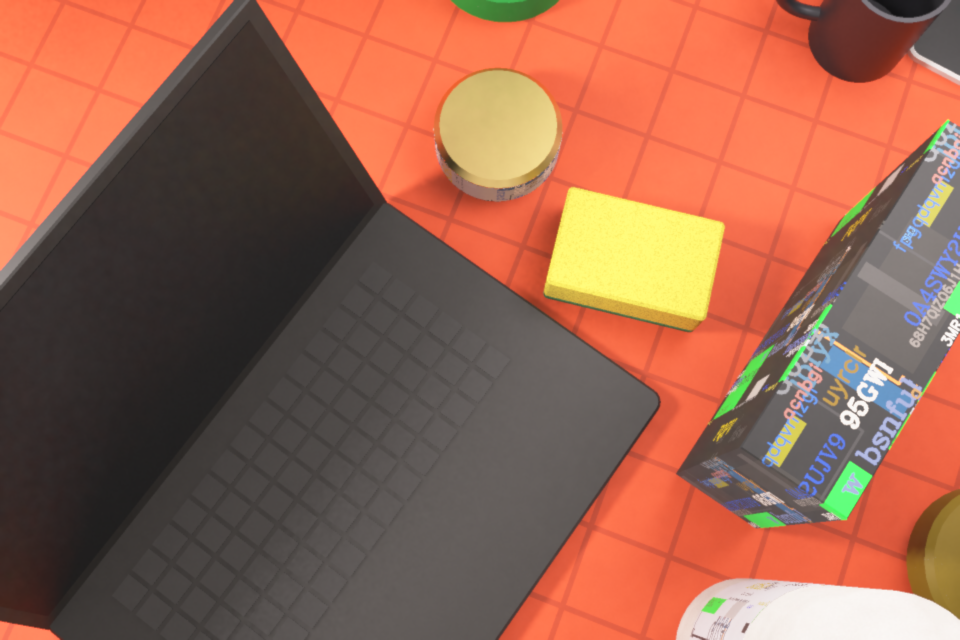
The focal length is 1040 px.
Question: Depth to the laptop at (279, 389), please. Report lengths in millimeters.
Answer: 665 millimetres from the camera.

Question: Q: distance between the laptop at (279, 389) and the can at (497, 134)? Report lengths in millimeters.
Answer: It's about 217 millimetres.

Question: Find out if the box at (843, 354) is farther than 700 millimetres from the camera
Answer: No

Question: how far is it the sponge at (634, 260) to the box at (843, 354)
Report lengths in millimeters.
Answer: Just about 174 millimetres.

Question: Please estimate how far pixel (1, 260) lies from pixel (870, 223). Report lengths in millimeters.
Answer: I get 548 millimetres.

